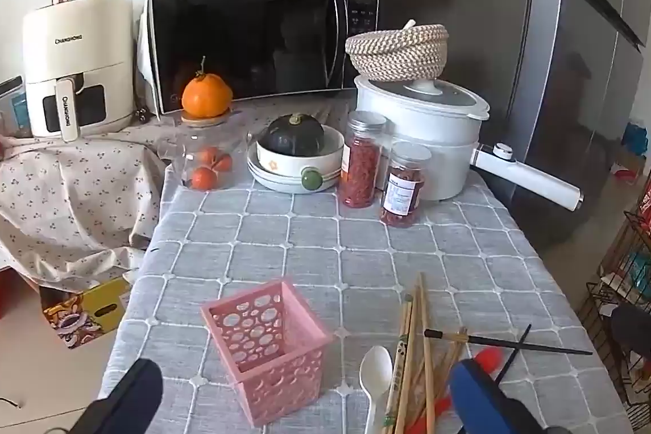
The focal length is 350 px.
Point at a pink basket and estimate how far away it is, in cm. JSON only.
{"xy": [270, 342], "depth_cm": 33.0}
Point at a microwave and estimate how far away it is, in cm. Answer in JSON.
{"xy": [270, 31], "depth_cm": 53.6}
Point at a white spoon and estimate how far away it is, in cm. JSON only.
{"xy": [375, 375], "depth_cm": 33.4}
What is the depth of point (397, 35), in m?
0.423
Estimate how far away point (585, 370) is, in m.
0.316
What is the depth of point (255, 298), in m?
0.286
